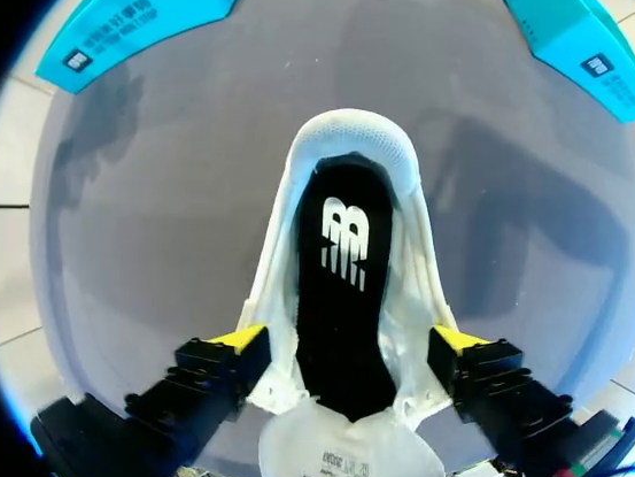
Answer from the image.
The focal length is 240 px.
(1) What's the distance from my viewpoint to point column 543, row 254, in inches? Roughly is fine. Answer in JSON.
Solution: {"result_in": 7}
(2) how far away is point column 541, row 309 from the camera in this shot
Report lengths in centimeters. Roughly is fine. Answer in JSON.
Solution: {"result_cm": 18}
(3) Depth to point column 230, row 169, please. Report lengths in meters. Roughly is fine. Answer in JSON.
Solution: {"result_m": 0.19}
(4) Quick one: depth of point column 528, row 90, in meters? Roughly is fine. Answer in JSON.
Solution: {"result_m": 0.16}
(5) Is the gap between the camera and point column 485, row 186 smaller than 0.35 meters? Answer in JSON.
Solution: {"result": true}
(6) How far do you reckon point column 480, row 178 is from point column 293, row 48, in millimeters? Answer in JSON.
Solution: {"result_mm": 218}
